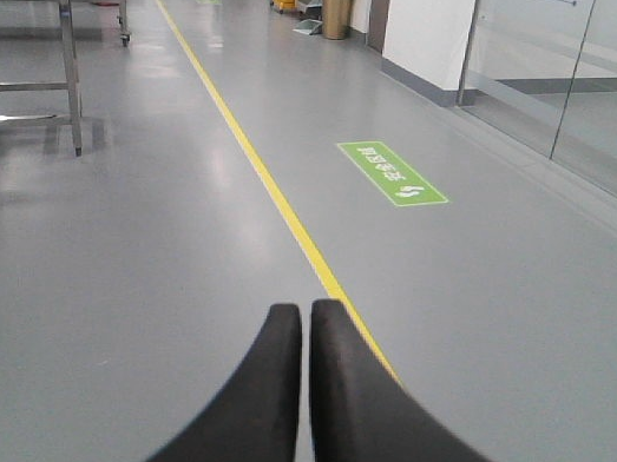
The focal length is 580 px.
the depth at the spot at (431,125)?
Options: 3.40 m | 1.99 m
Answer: 3.40 m
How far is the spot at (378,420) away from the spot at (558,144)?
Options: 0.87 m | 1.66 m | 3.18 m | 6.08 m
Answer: 3.18 m
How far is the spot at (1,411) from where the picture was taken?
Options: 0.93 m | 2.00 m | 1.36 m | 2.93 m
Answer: 1.36 m
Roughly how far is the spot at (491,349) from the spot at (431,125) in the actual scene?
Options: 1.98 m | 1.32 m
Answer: 1.98 m
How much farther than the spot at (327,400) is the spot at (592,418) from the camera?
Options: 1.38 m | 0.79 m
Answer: 1.38 m
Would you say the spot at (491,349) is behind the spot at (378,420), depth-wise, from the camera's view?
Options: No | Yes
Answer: Yes
